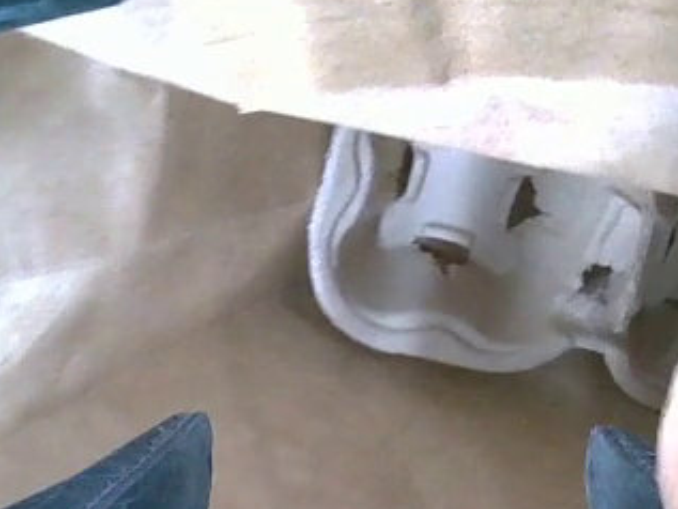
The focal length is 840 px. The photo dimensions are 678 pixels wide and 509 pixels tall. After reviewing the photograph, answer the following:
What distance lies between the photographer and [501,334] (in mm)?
302

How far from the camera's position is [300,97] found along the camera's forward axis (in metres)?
0.141

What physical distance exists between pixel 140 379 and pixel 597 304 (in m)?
0.165

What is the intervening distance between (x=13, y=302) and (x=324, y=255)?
0.387 ft

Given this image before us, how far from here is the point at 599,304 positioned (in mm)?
304

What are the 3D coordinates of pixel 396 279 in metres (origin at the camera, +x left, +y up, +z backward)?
(-0.022, -0.009, -0.310)

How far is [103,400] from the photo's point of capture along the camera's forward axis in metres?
0.237

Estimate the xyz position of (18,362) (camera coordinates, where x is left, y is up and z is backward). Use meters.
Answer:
(0.079, -0.027, -0.212)

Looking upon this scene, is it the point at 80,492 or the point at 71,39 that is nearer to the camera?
the point at 80,492

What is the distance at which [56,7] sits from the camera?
0.128 meters

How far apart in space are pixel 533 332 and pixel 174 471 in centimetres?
20.0

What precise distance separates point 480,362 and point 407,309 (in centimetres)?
3.3

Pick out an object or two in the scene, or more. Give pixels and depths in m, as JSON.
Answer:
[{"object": "pale moulded-pulp cup carrier", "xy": [580, 274], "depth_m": 0.307}]

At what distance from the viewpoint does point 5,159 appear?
190 millimetres

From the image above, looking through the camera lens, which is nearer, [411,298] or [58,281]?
[58,281]

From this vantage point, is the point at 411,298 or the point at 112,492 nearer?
the point at 112,492

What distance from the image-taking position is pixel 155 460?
122mm

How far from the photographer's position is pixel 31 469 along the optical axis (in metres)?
0.210
